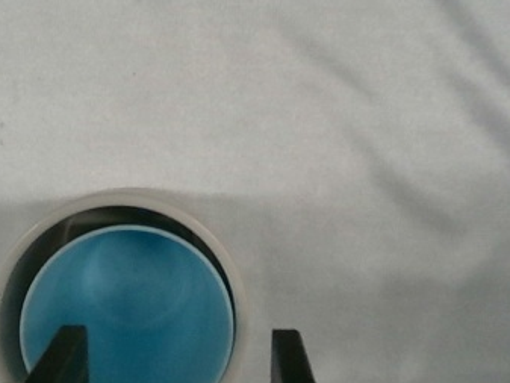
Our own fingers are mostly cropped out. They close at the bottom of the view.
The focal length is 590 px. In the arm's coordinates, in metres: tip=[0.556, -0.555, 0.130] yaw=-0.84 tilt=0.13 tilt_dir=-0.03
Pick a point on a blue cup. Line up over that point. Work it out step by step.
Blue cup: pixel (126, 333)
Going straight down, the gripper lands at: (174, 301)
Error right in the picture ≈ -0.019 m
Error up in the picture ≈ -0.012 m
Picture right, in the arm's axes = (cos(yaw), sin(yaw)) = (cos(-0.84), sin(-0.84)) = (0.667, -0.745)
Picture up, in the arm's axes = (-sin(yaw), cos(yaw)) = (0.745, 0.667)
Move = error right × picture right + error up × picture up = -0.019 × (0.667, -0.745) + (-0.012) × (0.745, 0.667) = (-0.022, 0.006) m
Target = tip + move = (0.556, -0.555) + (-0.022, 0.006) = (0.534, -0.549) m
Length of the move = √((-0.022)² + 0.006²) = 0.023 m
Lined up already (within 0.02 m)? 0.023 ≥ 0.02, so no
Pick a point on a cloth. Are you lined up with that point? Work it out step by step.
Cloth: pixel (332, 9)
Going straight down, the gripper lands at: (174, 301)
Error right in the picture ≈ 0.083 m
Error up in the picture ≈ 0.133 m
Picture right, in the arm's axes = (cos(yaw), sin(yaw)) = (cos(-0.84), sin(-0.84)) = (0.667, -0.745)
Picture up, in the arm's axes = (-sin(yaw), cos(yaw)) = (0.745, 0.667)
Move = error right × picture right + error up × picture up = 0.083 × (0.667, -0.745) + 0.133 × (0.745, 0.667) = (0.154, 0.027) m
Target = tip + move = (0.556, -0.555) + (0.154, 0.027) = (0.710, -0.528) m
Length of the move = √(0.154² + 0.027²) = 0.156 m
Lined up (within 0.02 m)? 0.156 ≥ 0.02, so no
